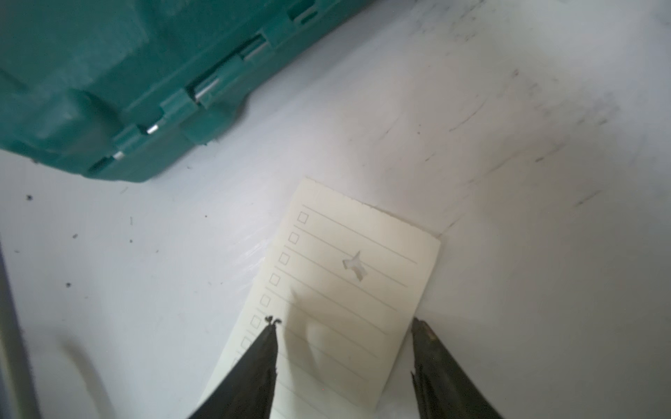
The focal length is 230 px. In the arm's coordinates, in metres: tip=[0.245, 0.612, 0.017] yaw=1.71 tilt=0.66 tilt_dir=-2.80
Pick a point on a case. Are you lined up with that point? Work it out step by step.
Case: at (91, 72)
Spot straight below the gripper: (343, 335)
Error right in the image ≈ -0.082 m
Error up in the image ≈ 0.087 m
Image right, in the arm's axes = (cos(yaw), sin(yaw)) = (cos(1.71), sin(1.71)) = (-0.139, 0.990)
Image up, in the arm's axes = (-sin(yaw), cos(yaw)) = (-0.990, -0.139)
Move = error right * image right + error up * image up = -0.082 * (-0.139, 0.990) + 0.087 * (-0.990, -0.139) = (-0.075, -0.093) m
Goal = tip + move = (0.245, 0.612) + (-0.075, -0.093) = (0.170, 0.519) m
Length of the move = sqrt((-0.075)^2 + (-0.093)^2) = 0.119 m
Lined up (within 0.02 m)? 0.119 >= 0.02, so no
